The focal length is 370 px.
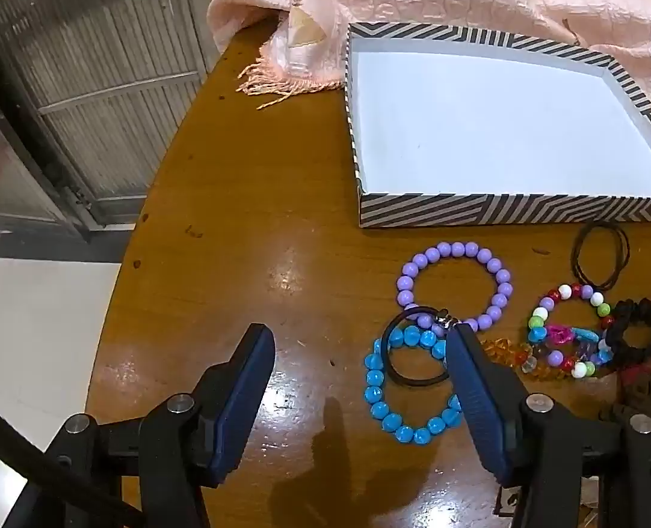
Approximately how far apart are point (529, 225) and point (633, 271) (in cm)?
9.7

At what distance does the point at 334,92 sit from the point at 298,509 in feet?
1.10

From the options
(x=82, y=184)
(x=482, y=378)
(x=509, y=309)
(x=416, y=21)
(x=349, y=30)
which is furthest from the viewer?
(x=82, y=184)

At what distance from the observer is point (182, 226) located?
258mm

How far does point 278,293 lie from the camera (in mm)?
227

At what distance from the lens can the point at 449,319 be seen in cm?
19.5

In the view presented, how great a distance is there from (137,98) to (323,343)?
0.92m

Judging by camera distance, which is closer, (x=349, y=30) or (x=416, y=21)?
(x=349, y=30)

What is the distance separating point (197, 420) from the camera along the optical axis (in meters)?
0.08

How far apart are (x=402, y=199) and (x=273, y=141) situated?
0.454ft

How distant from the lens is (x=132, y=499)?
16.6 centimetres

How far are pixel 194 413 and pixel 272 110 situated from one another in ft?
0.97

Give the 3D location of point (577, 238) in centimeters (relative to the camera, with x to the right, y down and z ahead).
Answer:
(18.6, -1.6, 22.8)

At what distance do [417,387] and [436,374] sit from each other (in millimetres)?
14

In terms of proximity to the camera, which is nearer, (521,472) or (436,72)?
(521,472)

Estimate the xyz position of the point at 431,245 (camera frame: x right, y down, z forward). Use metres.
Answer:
(0.070, -0.012, 0.235)

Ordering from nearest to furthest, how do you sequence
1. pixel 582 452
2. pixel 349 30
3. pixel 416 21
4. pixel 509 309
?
1. pixel 582 452
2. pixel 509 309
3. pixel 349 30
4. pixel 416 21

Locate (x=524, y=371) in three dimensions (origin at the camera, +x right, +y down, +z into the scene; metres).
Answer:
(0.109, 0.062, 0.179)

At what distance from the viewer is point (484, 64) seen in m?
0.33

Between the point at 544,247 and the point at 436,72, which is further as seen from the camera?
the point at 436,72

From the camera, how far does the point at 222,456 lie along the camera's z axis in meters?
0.07

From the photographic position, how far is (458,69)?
0.32 meters

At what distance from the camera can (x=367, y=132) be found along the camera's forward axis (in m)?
0.28
